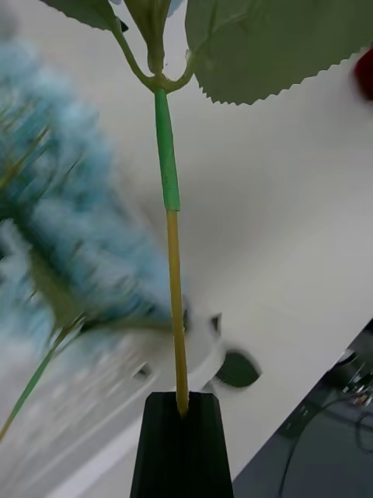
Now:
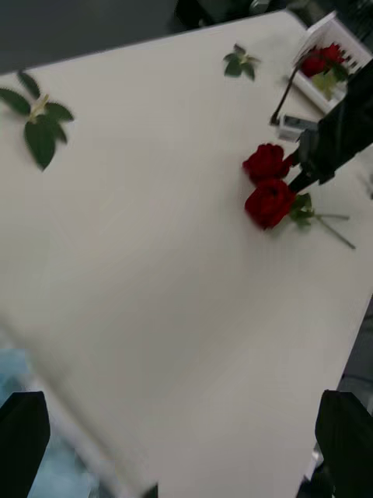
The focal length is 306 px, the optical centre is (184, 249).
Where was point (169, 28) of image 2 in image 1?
out of view
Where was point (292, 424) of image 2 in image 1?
[335, 315]
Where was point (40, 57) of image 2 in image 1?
out of view
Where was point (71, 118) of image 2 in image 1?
out of view
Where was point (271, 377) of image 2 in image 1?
[324, 269]
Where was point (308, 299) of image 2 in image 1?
out of view
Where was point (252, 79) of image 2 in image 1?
out of view
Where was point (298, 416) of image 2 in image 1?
[343, 310]
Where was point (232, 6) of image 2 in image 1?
out of view
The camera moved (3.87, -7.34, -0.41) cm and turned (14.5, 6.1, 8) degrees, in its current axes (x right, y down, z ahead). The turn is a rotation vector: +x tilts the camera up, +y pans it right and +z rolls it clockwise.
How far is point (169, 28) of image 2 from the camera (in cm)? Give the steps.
Same point in image 1: out of view, so can't triangulate
Estimated depth ~ 224.6 cm
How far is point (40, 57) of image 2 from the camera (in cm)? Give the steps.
Same point in image 1: out of view, so can't triangulate
Estimated depth ~ 163.4 cm
